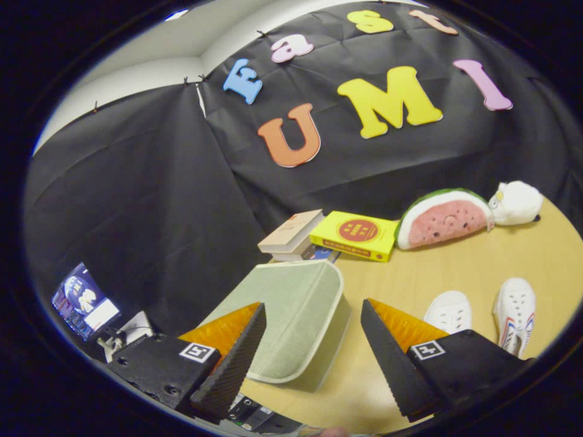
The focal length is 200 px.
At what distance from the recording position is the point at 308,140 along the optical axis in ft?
2.729

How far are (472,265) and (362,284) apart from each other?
11.31 inches

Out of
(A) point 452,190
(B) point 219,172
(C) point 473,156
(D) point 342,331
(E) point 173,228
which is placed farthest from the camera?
(B) point 219,172

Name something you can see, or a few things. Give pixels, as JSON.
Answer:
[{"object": "storage box", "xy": [291, 316]}]

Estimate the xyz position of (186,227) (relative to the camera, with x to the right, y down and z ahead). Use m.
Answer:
(-0.561, 0.050, 0.934)

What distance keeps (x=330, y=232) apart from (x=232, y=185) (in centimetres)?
72.7

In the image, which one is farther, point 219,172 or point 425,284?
point 219,172

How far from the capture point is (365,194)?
0.788 meters

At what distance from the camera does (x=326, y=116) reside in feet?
2.419

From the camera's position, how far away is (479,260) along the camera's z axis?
276 mm

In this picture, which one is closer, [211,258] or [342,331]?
[342,331]

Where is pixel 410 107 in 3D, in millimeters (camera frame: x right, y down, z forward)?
(435, -497, 522)

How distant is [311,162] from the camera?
87.0 centimetres

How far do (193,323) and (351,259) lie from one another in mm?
951

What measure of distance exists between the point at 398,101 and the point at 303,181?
0.618 metres

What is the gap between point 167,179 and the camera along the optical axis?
89.6cm

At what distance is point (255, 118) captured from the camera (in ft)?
3.071

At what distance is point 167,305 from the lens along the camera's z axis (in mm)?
792
